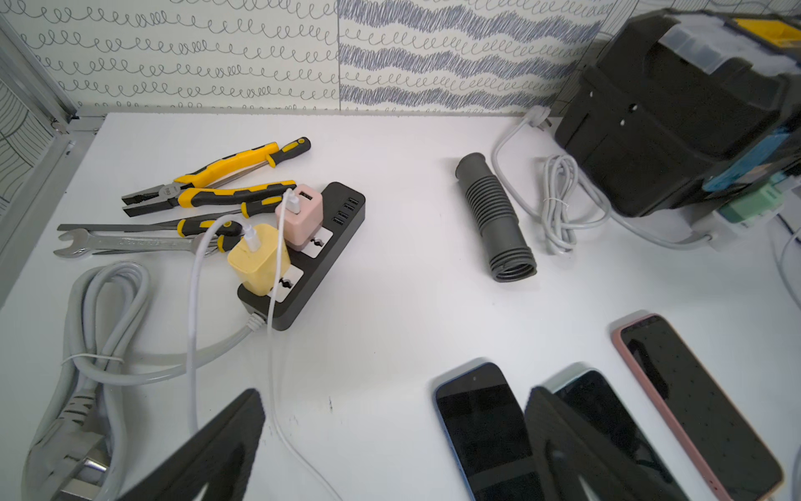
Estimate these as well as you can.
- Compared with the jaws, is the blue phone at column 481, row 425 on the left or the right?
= right
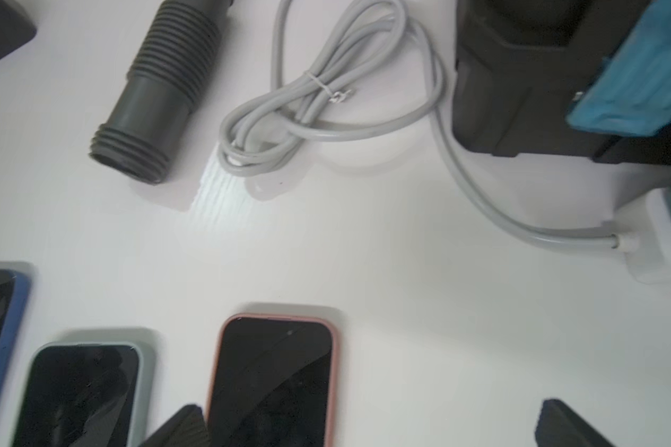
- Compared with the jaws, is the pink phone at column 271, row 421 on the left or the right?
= left
